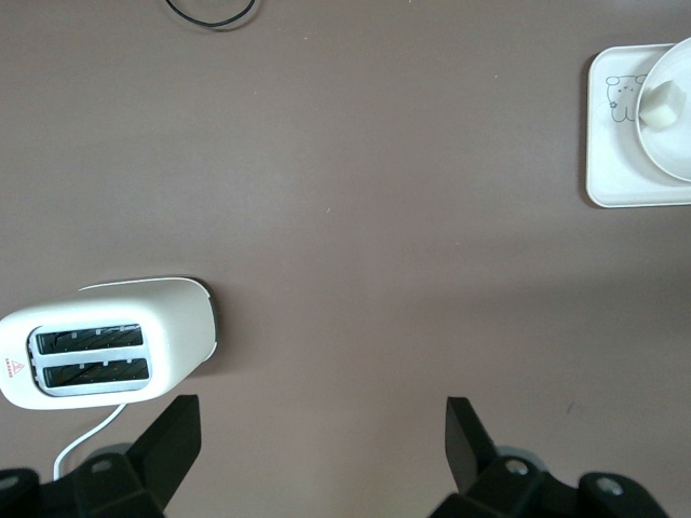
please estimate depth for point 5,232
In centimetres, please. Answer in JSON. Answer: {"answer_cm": 63.5}
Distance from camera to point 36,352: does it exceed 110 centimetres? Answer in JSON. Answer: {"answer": false}
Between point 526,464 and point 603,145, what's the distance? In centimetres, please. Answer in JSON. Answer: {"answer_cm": 62.9}
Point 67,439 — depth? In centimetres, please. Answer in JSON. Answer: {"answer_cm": 67.2}
